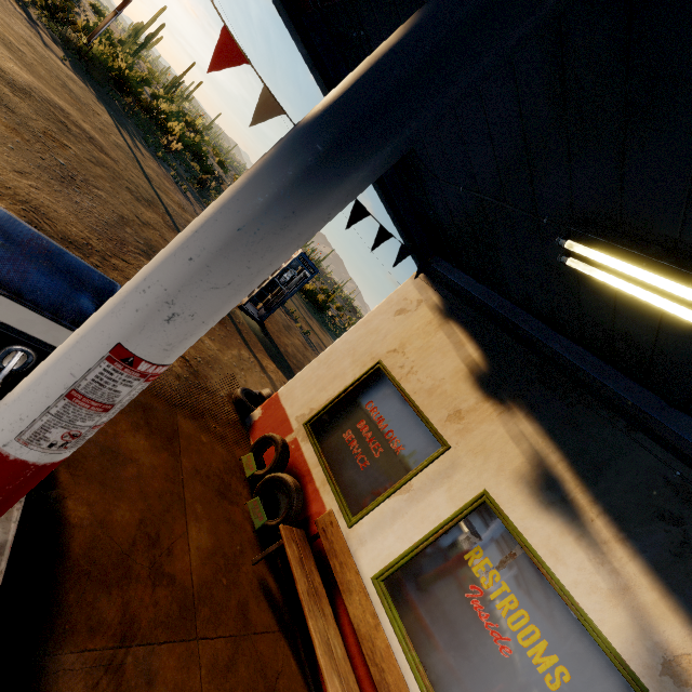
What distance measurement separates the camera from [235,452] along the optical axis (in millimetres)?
5234

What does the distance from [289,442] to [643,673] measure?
4.27 m

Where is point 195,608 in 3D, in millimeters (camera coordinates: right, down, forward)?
(-1304, 2268, 2992)

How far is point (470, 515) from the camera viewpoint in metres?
3.65

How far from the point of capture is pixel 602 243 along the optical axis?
2.21 meters

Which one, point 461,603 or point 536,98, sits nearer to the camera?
point 536,98

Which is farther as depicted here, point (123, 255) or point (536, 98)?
point (123, 255)

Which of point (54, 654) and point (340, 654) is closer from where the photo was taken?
point (54, 654)

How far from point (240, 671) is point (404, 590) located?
1.67 metres

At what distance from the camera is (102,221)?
706 centimetres

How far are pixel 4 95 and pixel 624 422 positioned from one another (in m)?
12.1

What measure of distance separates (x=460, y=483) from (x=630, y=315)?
230 cm

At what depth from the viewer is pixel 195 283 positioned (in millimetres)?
1028

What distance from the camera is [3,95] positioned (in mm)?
7172

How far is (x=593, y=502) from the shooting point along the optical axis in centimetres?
316

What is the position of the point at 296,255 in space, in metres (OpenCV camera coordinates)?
(-1.55, -2.84, 10.87)

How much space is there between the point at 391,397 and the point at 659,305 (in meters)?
3.25

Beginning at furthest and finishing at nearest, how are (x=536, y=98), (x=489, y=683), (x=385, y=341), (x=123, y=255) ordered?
(x=123, y=255) > (x=385, y=341) > (x=489, y=683) > (x=536, y=98)

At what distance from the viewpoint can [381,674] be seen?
3168mm

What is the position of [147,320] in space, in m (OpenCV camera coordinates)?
(-0.60, -0.08, 1.04)

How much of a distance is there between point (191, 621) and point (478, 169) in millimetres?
4522

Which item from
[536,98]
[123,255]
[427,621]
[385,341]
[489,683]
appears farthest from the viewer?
[123,255]

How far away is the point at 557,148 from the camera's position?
2.14 m
